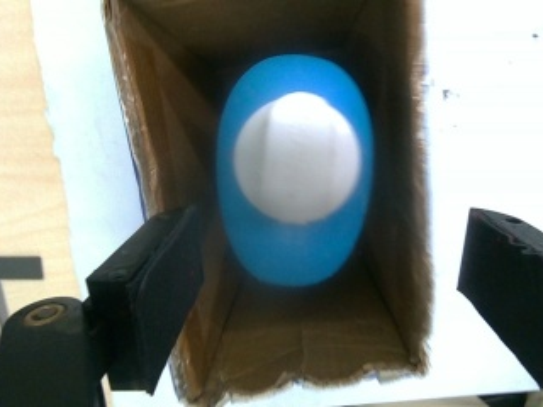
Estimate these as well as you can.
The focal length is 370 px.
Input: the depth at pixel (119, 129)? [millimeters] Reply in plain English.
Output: Looks like 305 millimeters.
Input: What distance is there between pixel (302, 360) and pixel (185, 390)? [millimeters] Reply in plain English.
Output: Around 46 millimeters, point to point.
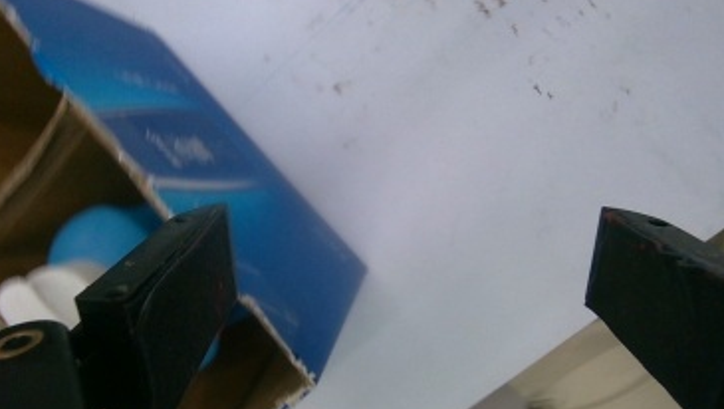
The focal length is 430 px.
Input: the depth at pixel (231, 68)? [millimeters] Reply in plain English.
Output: Looks like 334 millimeters.
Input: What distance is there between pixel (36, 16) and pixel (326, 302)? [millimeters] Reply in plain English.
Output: Around 195 millimeters, point to point.
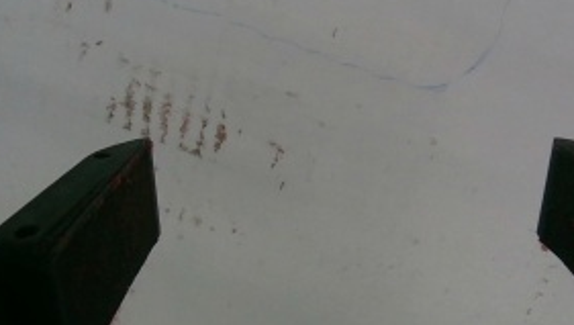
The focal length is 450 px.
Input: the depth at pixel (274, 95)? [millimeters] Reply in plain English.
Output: Looks like 235 millimeters.
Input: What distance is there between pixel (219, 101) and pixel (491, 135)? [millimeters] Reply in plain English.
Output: Around 143 millimeters, point to point.
